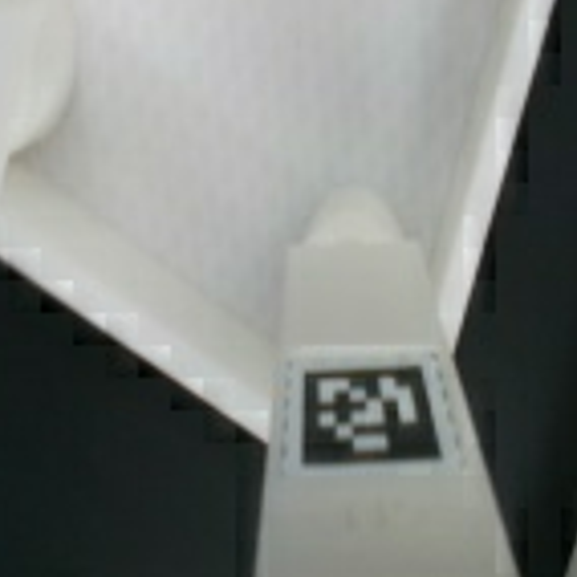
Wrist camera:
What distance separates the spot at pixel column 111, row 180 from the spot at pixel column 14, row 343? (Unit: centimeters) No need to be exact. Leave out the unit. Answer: 4
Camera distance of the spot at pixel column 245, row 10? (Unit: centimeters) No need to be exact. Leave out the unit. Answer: 18
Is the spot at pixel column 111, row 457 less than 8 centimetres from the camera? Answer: Nope
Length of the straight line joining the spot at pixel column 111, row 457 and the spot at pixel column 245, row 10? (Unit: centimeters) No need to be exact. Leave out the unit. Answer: 9
